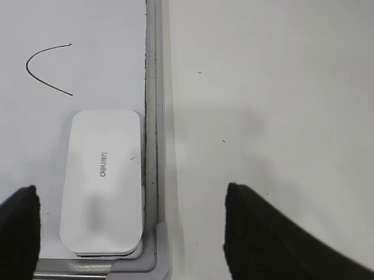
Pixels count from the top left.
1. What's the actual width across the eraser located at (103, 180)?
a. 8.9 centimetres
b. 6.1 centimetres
b.
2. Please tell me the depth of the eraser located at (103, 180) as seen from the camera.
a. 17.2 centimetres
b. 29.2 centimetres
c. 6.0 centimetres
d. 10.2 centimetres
b.
